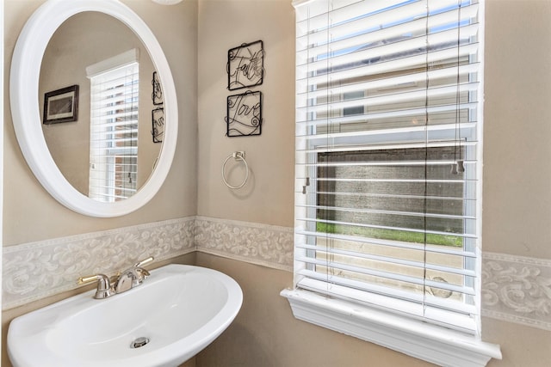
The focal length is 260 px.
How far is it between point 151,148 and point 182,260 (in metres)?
0.59

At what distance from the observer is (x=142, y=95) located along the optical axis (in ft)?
3.82

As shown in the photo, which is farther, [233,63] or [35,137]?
[233,63]

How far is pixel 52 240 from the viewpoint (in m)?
0.91

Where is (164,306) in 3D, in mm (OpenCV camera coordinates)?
(-469, 518, 1094)

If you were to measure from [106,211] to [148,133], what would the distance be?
382mm

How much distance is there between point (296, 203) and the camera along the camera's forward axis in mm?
1094

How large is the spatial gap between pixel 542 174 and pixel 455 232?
288 millimetres

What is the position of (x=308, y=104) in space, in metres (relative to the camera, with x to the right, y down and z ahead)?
(0.14, -0.34, 1.13)

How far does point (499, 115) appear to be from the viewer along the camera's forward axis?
76 centimetres

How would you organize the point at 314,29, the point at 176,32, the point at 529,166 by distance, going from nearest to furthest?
the point at 529,166, the point at 314,29, the point at 176,32

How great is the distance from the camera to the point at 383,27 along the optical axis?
0.96 meters

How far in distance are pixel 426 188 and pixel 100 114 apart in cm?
129

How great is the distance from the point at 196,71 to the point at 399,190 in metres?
1.16

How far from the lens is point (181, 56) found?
131 centimetres

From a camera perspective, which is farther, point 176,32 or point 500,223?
point 176,32

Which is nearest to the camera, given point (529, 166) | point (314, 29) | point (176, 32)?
point (529, 166)

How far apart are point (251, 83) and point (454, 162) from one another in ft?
2.84

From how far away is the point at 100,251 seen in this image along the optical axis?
103 cm

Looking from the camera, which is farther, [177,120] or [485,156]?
[177,120]

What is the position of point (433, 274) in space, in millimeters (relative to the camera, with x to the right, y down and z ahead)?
(566, 327, 933)

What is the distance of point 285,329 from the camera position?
114 centimetres

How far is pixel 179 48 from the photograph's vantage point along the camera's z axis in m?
1.31
